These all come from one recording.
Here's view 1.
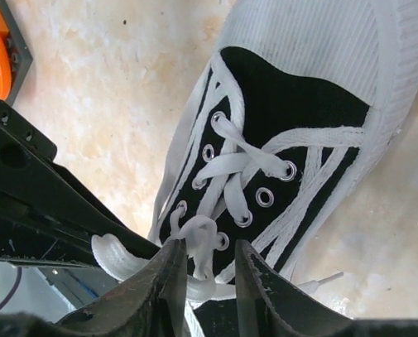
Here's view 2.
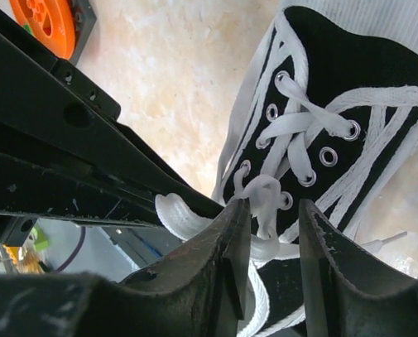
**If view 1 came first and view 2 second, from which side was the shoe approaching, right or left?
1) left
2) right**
1) left

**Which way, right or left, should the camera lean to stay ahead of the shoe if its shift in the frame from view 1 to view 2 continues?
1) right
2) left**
1) right

